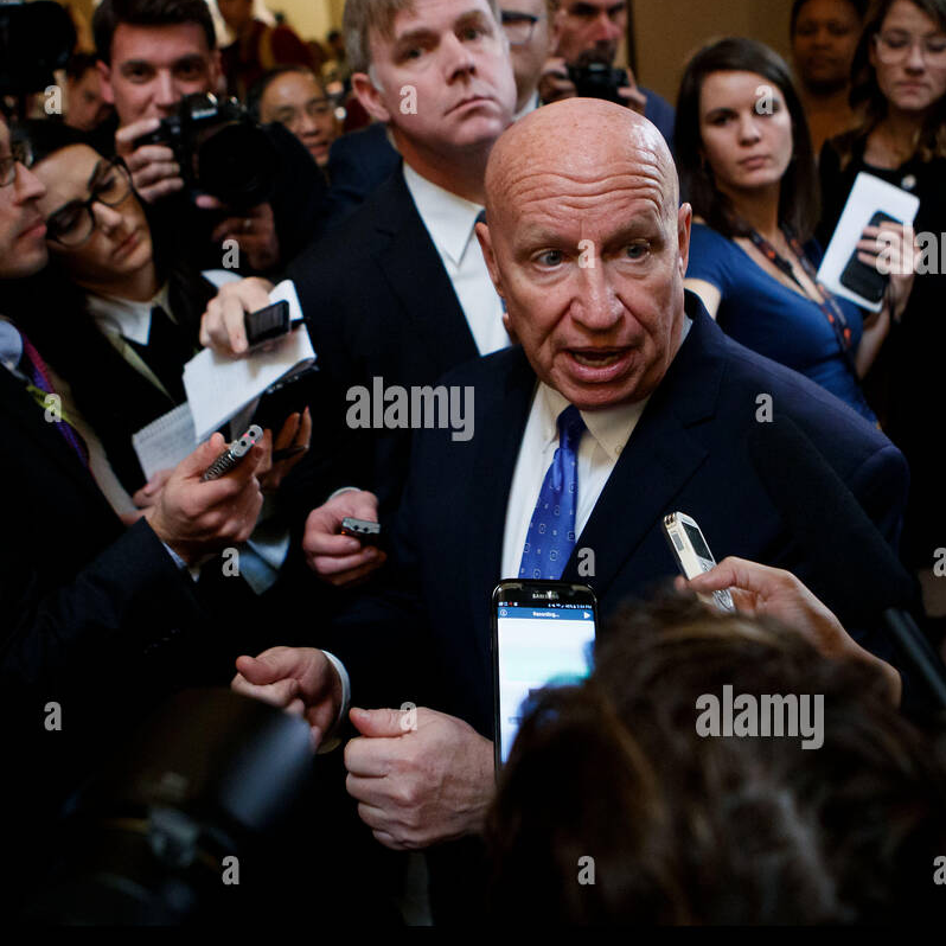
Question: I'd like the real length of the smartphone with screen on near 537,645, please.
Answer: 0.16 m

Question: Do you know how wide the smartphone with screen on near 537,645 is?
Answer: 0.09 m

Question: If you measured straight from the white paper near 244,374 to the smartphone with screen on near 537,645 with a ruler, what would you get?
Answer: 0.62 m

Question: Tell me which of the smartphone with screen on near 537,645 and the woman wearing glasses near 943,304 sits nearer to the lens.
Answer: the smartphone with screen on

